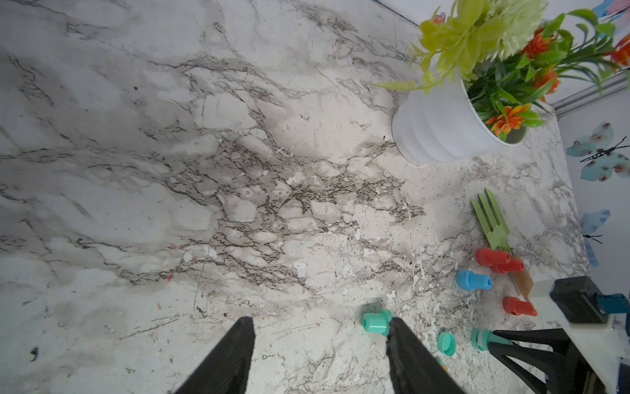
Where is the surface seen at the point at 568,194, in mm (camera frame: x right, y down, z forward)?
(631, -17, 554)

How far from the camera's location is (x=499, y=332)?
28.8 centimetres

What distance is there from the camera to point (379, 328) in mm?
242

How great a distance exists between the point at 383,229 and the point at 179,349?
239 millimetres

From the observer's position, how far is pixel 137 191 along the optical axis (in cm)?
18.7

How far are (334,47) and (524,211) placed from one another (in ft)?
1.558

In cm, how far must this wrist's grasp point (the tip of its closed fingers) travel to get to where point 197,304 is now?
14.6

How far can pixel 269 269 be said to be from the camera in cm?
22.1

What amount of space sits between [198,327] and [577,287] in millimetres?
341

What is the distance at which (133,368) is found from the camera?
0.548 feet

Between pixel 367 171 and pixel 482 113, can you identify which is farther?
pixel 367 171

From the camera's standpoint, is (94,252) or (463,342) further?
(463,342)

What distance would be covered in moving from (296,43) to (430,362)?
325 mm

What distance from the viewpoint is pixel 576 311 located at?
0.199 m

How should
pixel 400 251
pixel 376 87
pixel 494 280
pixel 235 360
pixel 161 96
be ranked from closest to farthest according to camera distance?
1. pixel 235 360
2. pixel 161 96
3. pixel 400 251
4. pixel 376 87
5. pixel 494 280

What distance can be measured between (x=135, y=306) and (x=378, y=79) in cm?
38.0

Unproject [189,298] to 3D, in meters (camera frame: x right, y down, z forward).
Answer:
(-0.110, 0.078, 0.189)

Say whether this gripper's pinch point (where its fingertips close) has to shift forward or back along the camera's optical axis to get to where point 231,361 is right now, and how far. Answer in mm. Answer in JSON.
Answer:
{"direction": "back", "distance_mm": 22}

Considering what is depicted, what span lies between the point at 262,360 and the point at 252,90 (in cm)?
25.7

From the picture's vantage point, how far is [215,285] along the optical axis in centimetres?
19.9

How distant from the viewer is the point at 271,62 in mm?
262

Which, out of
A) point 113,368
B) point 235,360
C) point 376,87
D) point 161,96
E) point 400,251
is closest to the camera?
point 235,360

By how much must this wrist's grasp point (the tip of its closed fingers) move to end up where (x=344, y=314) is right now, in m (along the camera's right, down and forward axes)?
(0.029, 0.067, 0.150)

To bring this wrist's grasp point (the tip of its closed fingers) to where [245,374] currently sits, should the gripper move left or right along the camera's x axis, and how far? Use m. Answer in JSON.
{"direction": "left", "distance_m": 0.028}

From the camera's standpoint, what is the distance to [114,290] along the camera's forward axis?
0.170 metres

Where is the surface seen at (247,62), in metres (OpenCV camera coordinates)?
(-0.080, -0.146, 0.249)

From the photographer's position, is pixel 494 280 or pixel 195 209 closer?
pixel 195 209
